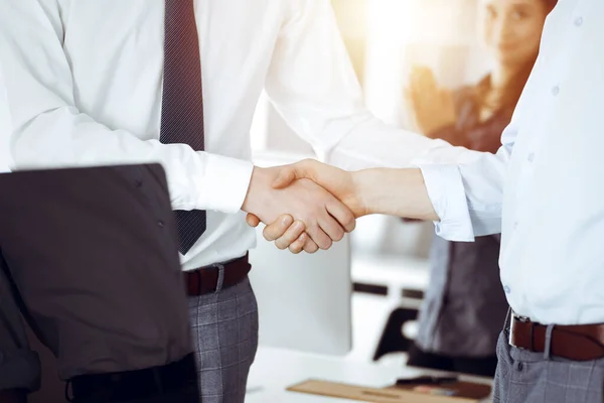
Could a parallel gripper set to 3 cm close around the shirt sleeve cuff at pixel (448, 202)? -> No
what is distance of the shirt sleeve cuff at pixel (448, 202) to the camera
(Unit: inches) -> Along the camera's viewing axis, the shirt sleeve cuff at pixel (448, 202) is 79.3 in out.
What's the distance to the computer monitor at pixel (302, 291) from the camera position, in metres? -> The z-distance from the camera to the computer monitor at pixel (302, 291) is 2.296 m.
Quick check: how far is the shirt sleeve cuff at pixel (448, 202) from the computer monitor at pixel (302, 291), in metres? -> The straight-line distance between the shirt sleeve cuff at pixel (448, 202) and the computer monitor at pixel (302, 291) is 0.396 m.
